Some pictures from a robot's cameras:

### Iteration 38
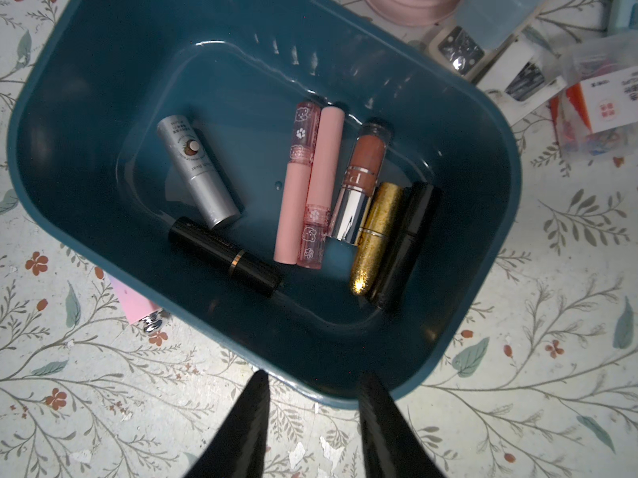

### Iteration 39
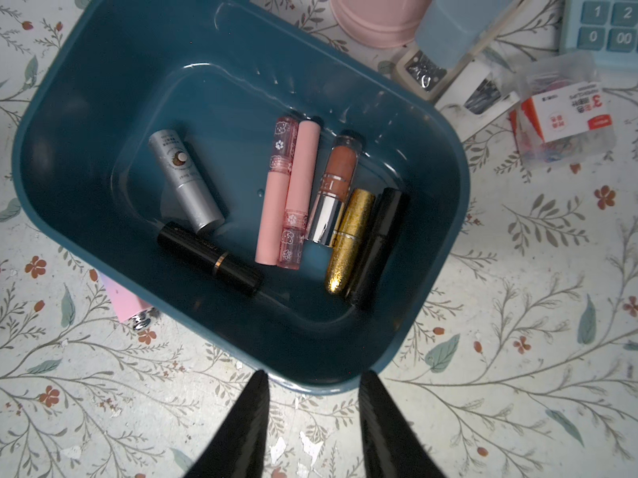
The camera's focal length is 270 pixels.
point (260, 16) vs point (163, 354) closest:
point (260, 16)
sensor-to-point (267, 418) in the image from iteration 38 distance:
91mm
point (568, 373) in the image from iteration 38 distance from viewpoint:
197mm
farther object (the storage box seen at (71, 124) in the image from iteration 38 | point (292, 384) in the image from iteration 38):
the storage box seen at (71, 124) in the image from iteration 38
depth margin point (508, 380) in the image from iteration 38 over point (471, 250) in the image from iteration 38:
55mm
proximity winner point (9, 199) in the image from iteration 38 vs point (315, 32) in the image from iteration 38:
point (315, 32) in the image from iteration 38
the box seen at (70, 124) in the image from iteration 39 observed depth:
172mm
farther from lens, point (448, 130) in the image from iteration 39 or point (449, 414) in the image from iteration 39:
point (449, 414) in the image from iteration 39
